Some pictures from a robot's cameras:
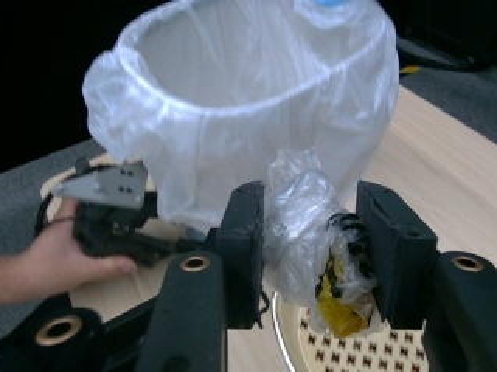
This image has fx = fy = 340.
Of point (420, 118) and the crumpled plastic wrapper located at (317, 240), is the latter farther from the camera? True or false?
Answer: False
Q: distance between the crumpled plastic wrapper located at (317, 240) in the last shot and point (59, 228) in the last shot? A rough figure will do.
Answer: 13 inches
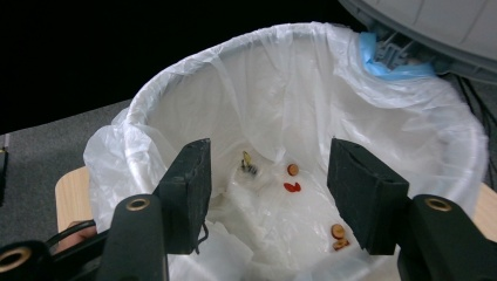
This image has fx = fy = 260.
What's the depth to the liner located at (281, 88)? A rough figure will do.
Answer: 10 inches
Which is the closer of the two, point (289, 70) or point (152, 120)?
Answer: Point (152, 120)
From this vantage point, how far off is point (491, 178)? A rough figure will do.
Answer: 43 inches
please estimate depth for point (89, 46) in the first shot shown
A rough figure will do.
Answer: 44 inches
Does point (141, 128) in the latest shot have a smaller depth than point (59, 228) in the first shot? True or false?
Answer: True
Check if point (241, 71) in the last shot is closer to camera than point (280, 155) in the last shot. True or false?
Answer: True
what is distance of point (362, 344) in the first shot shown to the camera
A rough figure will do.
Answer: 10 inches
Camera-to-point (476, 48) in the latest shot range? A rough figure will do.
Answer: 6 inches
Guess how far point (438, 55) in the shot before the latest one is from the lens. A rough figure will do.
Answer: 65 inches
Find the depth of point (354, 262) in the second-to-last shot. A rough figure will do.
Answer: 3 inches
